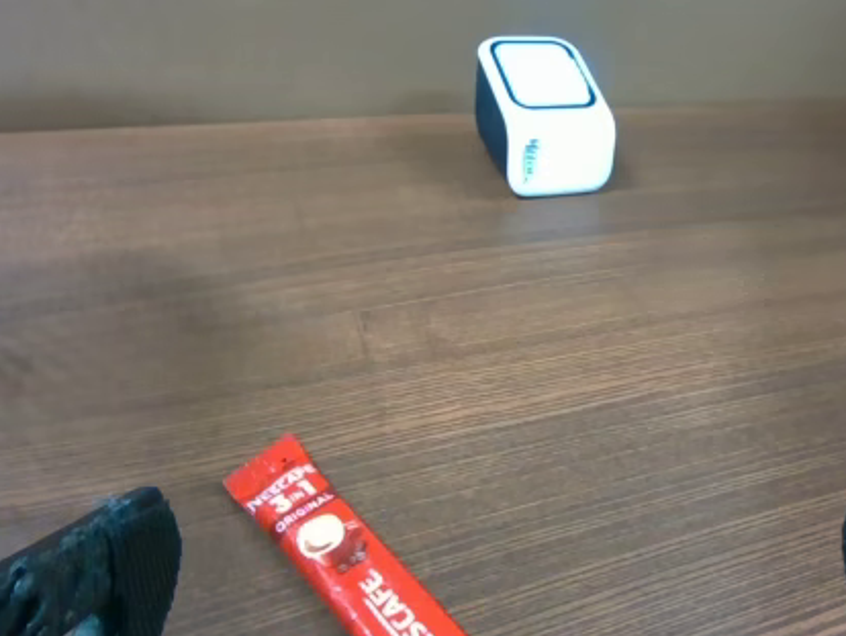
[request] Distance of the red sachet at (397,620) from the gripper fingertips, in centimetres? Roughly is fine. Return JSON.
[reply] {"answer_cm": 17}
